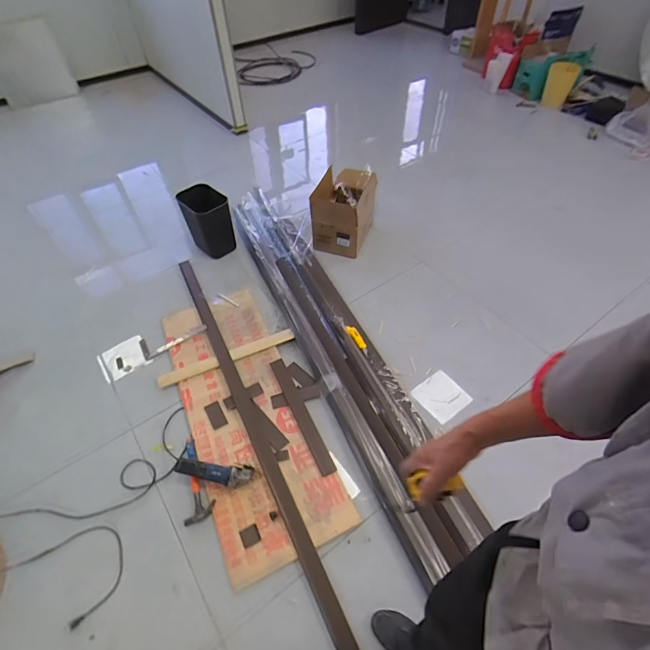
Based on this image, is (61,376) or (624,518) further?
(61,376)

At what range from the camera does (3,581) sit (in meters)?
1.223

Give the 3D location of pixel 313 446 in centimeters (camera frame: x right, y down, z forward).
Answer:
(-4.6, 46.2, 145.5)

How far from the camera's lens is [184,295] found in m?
2.136

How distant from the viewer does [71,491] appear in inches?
54.81

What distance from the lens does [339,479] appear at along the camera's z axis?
1.366 metres

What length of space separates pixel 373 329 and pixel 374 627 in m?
1.126

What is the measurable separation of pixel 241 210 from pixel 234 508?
1854mm

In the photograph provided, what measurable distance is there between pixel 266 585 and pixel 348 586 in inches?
10.06

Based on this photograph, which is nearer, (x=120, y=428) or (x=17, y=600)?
(x=17, y=600)

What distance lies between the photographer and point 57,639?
1.115 metres

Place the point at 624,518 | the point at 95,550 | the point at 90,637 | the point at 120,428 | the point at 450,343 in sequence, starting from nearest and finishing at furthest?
the point at 624,518, the point at 90,637, the point at 95,550, the point at 120,428, the point at 450,343

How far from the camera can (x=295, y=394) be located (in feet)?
5.280

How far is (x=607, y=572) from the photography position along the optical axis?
229 mm

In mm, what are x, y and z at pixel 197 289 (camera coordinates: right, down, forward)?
(-700, -197, 2086)

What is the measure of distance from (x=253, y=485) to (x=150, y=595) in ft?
1.405

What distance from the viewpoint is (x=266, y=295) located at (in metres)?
2.003

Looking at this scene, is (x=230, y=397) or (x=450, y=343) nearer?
(x=230, y=397)

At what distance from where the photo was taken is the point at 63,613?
1157 mm

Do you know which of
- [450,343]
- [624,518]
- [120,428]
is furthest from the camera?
[450,343]

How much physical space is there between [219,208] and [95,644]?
1.878 meters

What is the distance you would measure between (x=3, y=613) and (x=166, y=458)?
60.8cm

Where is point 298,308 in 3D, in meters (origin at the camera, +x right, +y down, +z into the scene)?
(-0.132, -0.080, 1.902)
